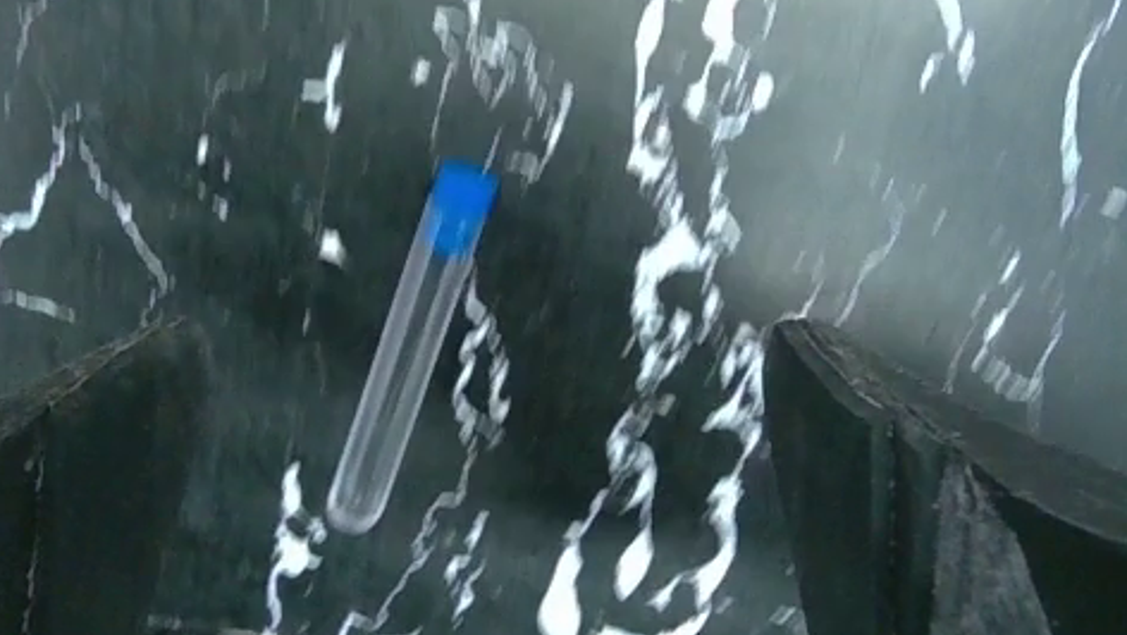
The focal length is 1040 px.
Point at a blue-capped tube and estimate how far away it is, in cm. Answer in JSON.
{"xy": [466, 187], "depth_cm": 21.4}
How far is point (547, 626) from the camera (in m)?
0.241
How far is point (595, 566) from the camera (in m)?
0.238
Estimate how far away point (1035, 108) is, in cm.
21.7
